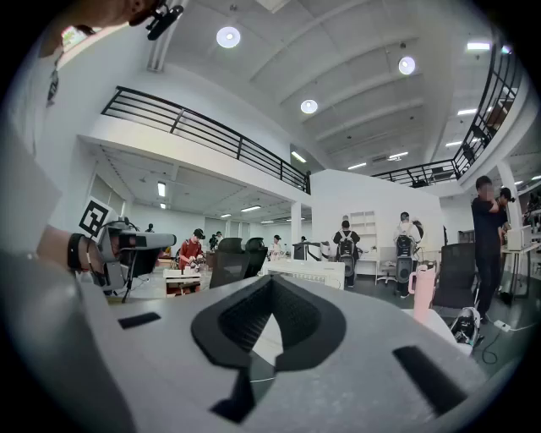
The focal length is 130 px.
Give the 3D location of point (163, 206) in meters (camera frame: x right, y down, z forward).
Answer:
(-4.699, -0.202, 4.515)

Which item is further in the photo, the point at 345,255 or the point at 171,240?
the point at 345,255

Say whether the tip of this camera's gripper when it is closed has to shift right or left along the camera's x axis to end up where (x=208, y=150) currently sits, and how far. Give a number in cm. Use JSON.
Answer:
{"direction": "left", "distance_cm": 126.0}

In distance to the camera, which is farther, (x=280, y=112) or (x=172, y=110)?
(x=280, y=112)

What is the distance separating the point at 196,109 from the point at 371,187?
5.18m

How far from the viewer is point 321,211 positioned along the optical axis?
423.0 cm

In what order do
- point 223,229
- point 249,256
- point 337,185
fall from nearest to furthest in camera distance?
point 249,256 → point 337,185 → point 223,229

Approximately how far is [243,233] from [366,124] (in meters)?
7.21

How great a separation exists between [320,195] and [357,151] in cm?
304.8

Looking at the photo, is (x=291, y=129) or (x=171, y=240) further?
(x=291, y=129)

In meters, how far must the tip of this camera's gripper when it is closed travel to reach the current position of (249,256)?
1.28

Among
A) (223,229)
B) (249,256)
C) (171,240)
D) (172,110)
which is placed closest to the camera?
(171,240)

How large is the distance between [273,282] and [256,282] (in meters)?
0.01

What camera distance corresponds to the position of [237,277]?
3.966 ft

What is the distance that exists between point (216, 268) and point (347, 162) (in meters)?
6.39

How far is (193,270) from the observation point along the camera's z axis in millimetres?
1876

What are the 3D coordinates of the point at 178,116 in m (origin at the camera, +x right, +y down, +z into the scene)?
(-1.952, -2.000, 1.918)

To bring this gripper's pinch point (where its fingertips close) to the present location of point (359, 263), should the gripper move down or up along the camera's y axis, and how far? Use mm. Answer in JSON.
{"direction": "down", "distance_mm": 1442}

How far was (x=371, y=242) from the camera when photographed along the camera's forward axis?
9.515 ft

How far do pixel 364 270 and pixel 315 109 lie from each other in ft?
16.89

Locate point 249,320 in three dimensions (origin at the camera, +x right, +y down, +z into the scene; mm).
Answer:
(-15, 76, 71)

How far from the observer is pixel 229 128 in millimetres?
2817

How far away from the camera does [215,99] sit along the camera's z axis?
105.08 inches

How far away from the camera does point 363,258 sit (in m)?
2.76

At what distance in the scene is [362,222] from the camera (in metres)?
3.18

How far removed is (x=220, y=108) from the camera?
2.79m

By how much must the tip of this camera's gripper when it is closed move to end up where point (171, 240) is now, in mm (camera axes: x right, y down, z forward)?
(-183, 2, 93)
